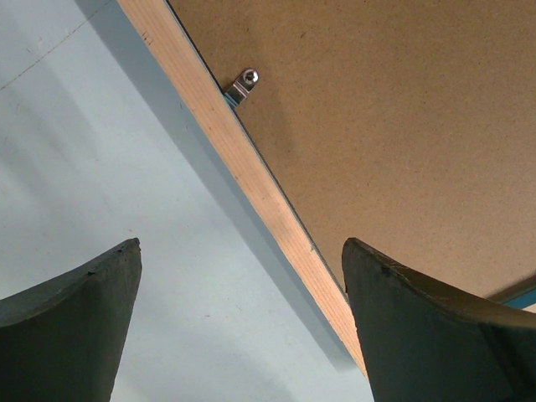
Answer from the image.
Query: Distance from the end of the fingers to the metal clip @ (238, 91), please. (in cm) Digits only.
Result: 7
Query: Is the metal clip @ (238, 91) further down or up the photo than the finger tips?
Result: up
